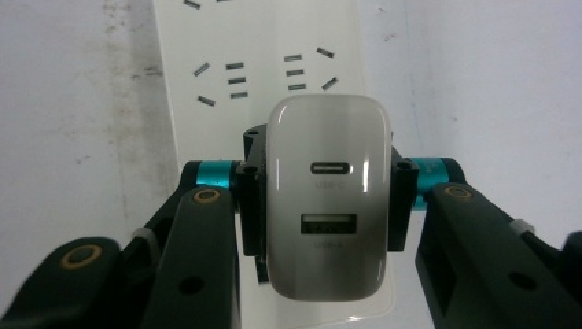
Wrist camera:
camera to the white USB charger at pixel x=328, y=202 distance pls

~84 mm

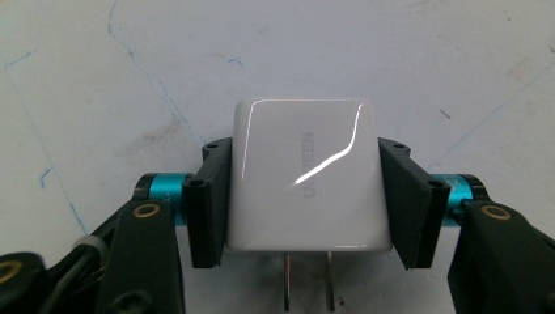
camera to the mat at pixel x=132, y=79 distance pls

~133 mm

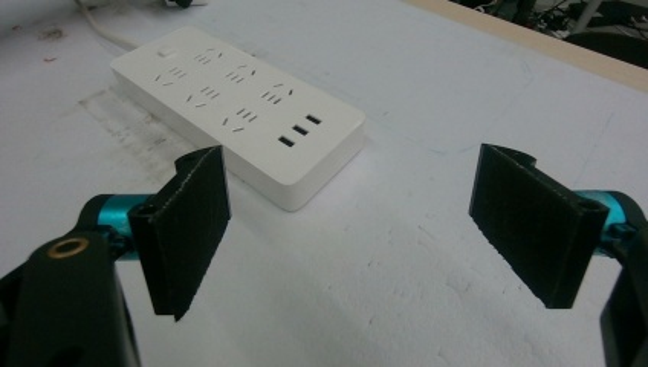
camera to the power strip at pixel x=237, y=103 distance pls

~247 mm

